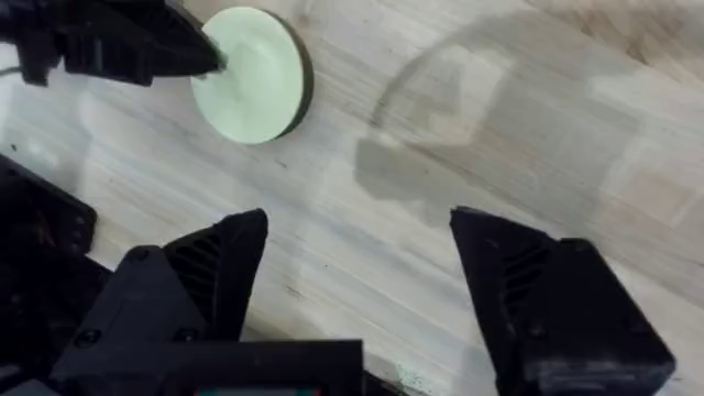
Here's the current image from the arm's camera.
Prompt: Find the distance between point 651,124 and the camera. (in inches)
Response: 11.7 inches.

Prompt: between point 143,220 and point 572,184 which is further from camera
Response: Point 143,220.

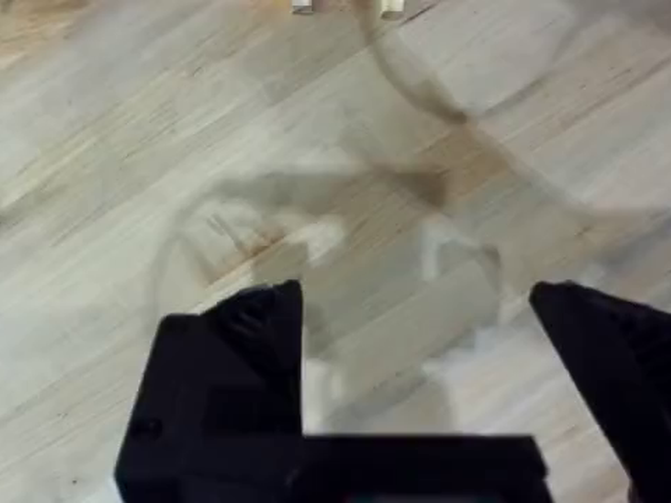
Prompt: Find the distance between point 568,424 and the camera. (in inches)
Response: 16.2 inches.

